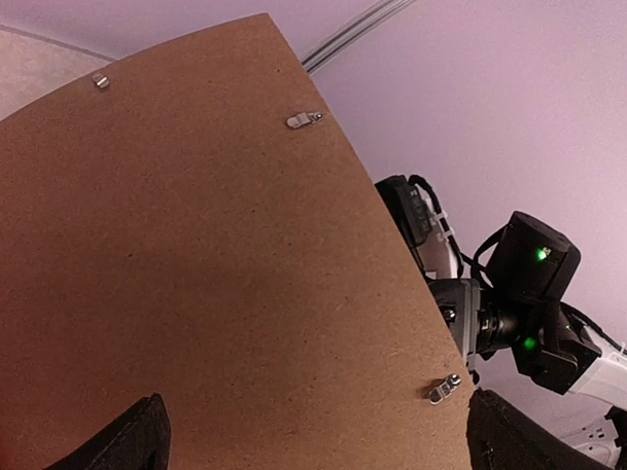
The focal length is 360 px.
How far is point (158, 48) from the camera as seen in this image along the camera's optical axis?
227mm

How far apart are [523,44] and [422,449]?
67.6 cm

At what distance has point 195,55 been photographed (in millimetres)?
227

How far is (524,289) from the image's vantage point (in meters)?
0.260

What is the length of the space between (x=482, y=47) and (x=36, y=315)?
733 mm

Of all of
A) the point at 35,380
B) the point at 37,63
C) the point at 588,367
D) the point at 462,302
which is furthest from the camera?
the point at 37,63

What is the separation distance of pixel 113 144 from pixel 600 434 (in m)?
0.588

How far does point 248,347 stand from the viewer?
0.551ft

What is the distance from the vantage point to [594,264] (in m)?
0.484

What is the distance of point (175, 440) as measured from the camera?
142mm

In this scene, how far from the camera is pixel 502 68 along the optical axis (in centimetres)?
55.0

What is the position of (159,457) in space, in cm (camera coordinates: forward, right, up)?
(8.3, -4.4, -6.3)

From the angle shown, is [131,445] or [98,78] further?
[98,78]

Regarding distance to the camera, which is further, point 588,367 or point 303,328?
point 588,367

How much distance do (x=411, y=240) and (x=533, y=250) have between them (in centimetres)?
10.4

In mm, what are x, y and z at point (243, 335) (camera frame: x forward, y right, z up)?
(170, -34, -49)

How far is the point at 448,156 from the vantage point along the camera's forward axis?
60.4 cm

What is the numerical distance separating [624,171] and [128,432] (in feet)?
2.318

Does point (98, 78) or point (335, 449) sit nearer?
point (335, 449)

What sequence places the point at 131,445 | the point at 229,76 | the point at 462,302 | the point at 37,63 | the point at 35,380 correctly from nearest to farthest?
the point at 131,445, the point at 35,380, the point at 462,302, the point at 229,76, the point at 37,63

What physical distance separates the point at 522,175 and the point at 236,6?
1.808 ft

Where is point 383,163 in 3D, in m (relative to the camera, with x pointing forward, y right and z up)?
(0.660, 0.130, 0.134)

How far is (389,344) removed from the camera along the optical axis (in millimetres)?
178
